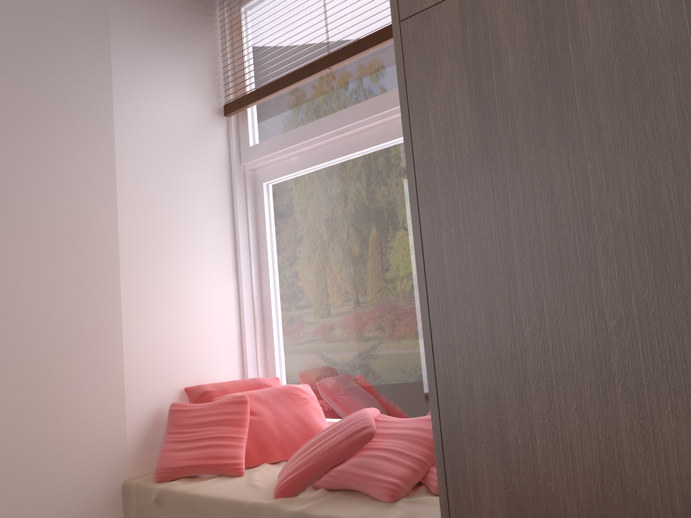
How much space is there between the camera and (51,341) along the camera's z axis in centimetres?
221

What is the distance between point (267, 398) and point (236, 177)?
3.53 feet

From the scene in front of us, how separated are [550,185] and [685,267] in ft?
1.01

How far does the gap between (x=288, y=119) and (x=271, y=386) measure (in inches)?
47.6

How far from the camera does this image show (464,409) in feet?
4.53

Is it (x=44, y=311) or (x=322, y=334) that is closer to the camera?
(x=44, y=311)

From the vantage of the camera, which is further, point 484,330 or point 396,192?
point 396,192

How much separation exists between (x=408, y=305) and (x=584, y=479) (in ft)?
3.96

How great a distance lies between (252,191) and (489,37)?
176 centimetres

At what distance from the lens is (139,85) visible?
259 cm

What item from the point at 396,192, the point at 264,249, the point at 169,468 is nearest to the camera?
the point at 169,468

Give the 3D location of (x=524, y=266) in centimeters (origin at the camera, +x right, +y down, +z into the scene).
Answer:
(39, 2, 130)

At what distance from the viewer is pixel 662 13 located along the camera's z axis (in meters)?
1.14

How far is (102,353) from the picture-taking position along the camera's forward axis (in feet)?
7.59

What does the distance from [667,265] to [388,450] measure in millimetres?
1023

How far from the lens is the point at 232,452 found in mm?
2205

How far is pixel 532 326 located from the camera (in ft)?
4.21

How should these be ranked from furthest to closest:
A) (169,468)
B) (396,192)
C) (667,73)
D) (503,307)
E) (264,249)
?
(264,249)
(396,192)
(169,468)
(503,307)
(667,73)

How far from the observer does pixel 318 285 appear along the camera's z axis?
2677mm

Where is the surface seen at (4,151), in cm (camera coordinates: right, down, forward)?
(-126, -40, 221)

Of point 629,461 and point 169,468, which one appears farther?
point 169,468

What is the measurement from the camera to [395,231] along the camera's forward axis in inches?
95.0

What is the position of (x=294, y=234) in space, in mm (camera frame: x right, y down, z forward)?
(-237, -115, 2787)
